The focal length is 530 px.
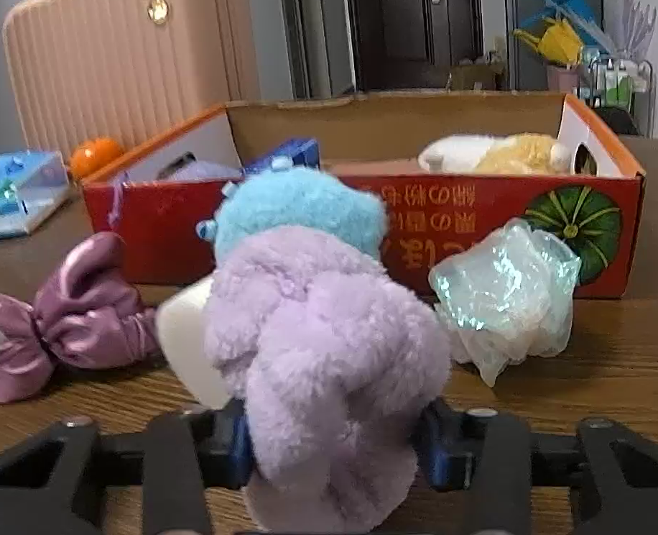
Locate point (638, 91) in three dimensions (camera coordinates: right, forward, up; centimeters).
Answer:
(112.8, 164.4, 64.1)

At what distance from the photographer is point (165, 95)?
0.537m

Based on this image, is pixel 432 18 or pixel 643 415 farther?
pixel 432 18

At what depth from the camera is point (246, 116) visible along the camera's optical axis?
1.635 ft

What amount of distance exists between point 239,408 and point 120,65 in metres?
0.538

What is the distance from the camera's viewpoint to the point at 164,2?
19.12 inches

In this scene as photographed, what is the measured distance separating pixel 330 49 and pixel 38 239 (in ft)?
13.249

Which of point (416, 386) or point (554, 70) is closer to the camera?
point (416, 386)

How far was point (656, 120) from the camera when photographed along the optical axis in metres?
1.633

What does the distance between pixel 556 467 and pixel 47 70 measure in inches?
26.31

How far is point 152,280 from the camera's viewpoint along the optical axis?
0.333 meters

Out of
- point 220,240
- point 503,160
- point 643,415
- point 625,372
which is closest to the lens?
point 643,415

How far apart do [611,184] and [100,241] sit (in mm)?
261

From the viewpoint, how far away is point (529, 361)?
0.757 feet

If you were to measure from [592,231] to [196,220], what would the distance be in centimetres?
21.4

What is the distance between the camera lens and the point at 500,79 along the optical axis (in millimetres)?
3937

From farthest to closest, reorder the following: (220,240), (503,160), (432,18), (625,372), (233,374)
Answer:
(432,18), (503,160), (220,240), (625,372), (233,374)

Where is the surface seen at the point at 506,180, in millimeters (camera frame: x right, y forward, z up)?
(85, 245, 42)

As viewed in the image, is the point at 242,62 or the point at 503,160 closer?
the point at 503,160

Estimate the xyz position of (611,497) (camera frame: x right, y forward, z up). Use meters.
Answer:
(0.038, 0.061, -0.032)

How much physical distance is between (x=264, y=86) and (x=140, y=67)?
2.755 metres

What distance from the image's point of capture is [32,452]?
0.244 ft

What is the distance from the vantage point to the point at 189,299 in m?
0.201
